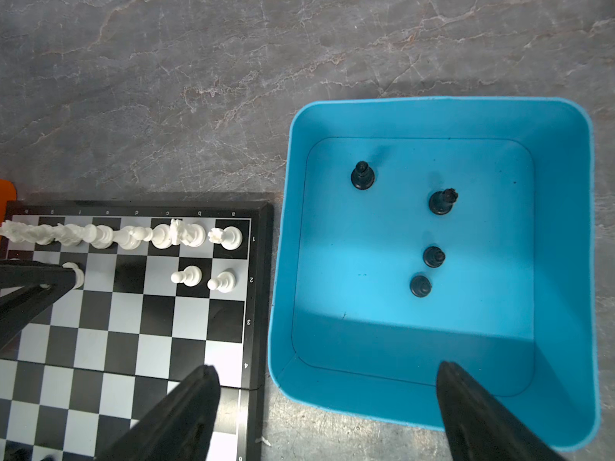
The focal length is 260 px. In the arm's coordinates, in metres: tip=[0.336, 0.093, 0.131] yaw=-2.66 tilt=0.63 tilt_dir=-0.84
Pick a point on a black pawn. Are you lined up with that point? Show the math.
Black pawn: pixel (443, 199)
Going straight down, the gripper lands at: (349, 315)
Gap right in the picture ≈ 0.071 m
Gap up in the picture ≈ 0.081 m
Picture right, in the arm's axes = (cos(yaw), sin(yaw)) = (cos(-2.66), sin(-2.66)) = (-0.886, -0.463)
Picture up, in the arm's axes = (-sin(yaw), cos(yaw)) = (0.463, -0.886)
Move = gap right × picture right + gap up × picture up = 0.071 × (-0.886, -0.463) + 0.081 × (0.463, -0.886) = (-0.025, -0.105) m
Target = tip + move = (0.336, 0.093) + (-0.025, -0.105) = (0.311, -0.012) m
Distance to move = √((-0.025)² + (-0.105)²) = 0.108 m
Lined up (within 0.02 m)? 0.108 ≥ 0.02, so no
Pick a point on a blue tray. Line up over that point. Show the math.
Blue tray: pixel (361, 340)
Going straight down, the gripper lands at: (349, 315)
Gap right in the picture ≈ 0.010 m
Gap up in the picture ≈ -0.018 m
Picture right, in the arm's axes = (cos(yaw), sin(yaw)) = (cos(-2.66), sin(-2.66)) = (-0.886, -0.463)
Picture up, in the arm's axes = (-sin(yaw), cos(yaw)) = (0.463, -0.886)
Move = gap right × picture right + gap up × picture up = 0.010 × (-0.886, -0.463) + (-0.018) × (0.463, -0.886) = (-0.017, 0.011) m
Target = tip + move = (0.336, 0.093) + (-0.017, 0.011) = (0.319, 0.104) m
Distance to move = √((-0.017)² + 0.011²) = 0.02025 m
Lined up to begin with (within 0.02 m)? 0.02025 ≥ 0.02, so no
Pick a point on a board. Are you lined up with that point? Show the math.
Board: pixel (110, 348)
Going straight down, the gripper lands at: (349, 315)
Gap right in the picture ≈ -0.206 m
Gap up in the picture ≈ -0.028 m
Picture right, in the arm's axes = (cos(yaw), sin(yaw)) = (cos(-2.66), sin(-2.66)) = (-0.886, -0.463)
Picture up, in the arm's axes = (-sin(yaw), cos(yaw)) = (0.463, -0.886)
Move = gap right × picture right + gap up × picture up = -0.206 × (-0.886, -0.463) + (-0.028) × (0.463, -0.886) = (0.170, 0.120) m
Target = tip + move = (0.336, 0.093) + (0.170, 0.120) = (0.506, 0.213) m
Distance to move = √(0.170² + 0.120²) = 0.208 m
Lined up (within 0.02 m)? 0.208 ≥ 0.02, so no
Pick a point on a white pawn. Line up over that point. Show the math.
White pawn: pixel (190, 276)
Going straight down, the gripper lands at: (349, 315)
Gap right in the picture ≈ -0.126 m
Gap up in the picture ≈ 0.030 m
Picture right, in the arm's axes = (cos(yaw), sin(yaw)) = (cos(-2.66), sin(-2.66)) = (-0.886, -0.463)
Picture up, in the arm's axes = (-sin(yaw), cos(yaw)) = (0.463, -0.886)
Move = gap right × picture right + gap up × picture up = -0.126 × (-0.886, -0.463) + 0.030 × (0.463, -0.886) = (0.126, 0.032) m
Target = tip + move = (0.336, 0.093) + (0.126, 0.032) = (0.462, 0.125) m
Distance to move = √(0.126² + 0.032²) = 0.130 m
Lined up to begin with (within 0.02 m)? 0.130 ≥ 0.02, so no
